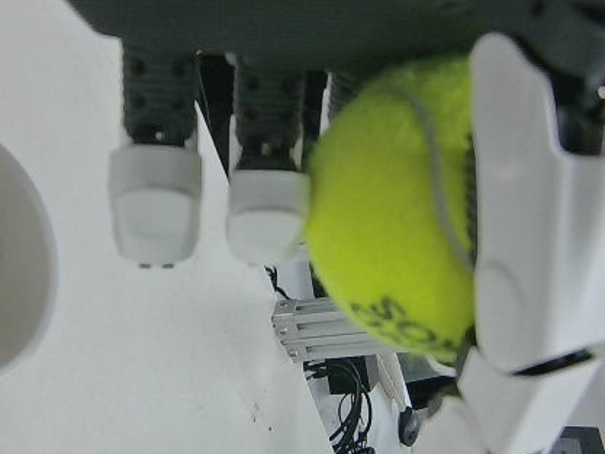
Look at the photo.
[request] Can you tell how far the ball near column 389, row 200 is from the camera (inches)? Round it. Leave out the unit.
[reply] 4
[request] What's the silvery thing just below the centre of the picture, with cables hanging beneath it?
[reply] A grooved metal bar
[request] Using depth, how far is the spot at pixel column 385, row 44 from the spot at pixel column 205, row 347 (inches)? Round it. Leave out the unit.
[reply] 18
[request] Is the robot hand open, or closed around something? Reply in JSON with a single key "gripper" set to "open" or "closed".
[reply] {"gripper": "closed"}
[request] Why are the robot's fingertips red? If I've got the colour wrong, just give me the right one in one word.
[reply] White
